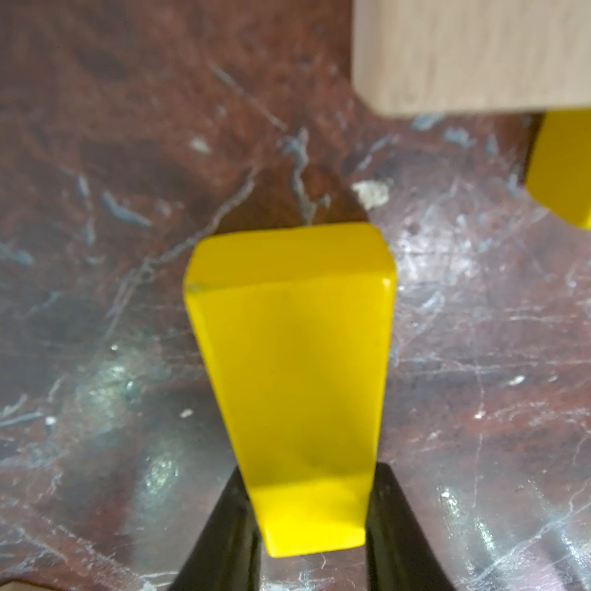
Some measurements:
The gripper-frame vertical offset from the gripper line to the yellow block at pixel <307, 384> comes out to 5.0 cm up.
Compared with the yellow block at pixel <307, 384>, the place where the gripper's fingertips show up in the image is lower.
